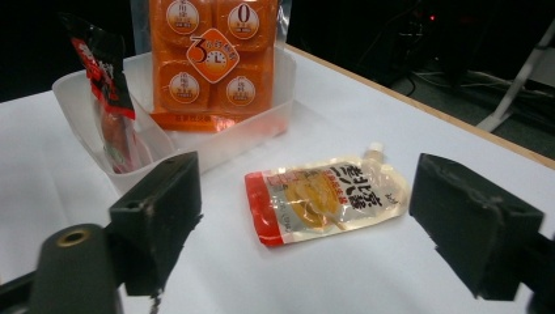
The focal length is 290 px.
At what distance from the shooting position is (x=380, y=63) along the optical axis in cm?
154.3

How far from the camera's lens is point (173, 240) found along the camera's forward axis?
76 millimetres

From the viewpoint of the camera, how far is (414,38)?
1659mm

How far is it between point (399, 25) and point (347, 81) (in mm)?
1222

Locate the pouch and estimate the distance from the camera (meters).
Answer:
(308, 190), 0.278 meters

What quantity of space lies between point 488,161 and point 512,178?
1.17 inches

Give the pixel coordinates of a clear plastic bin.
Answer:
[79,89]

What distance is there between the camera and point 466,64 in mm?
1403

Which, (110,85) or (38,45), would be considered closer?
(110,85)

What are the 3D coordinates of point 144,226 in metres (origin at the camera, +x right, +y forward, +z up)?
(-0.030, 0.064, -0.016)

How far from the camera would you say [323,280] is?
23.1 cm

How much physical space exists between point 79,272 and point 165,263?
0.075 feet

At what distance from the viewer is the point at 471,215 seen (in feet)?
0.23

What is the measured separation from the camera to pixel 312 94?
1.476ft

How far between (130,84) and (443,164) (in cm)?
35.7

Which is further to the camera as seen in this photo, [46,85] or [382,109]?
[46,85]

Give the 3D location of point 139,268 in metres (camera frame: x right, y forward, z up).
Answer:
(-0.033, 0.068, -0.027)

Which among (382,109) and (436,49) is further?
(436,49)

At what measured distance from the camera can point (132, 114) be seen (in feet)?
0.78
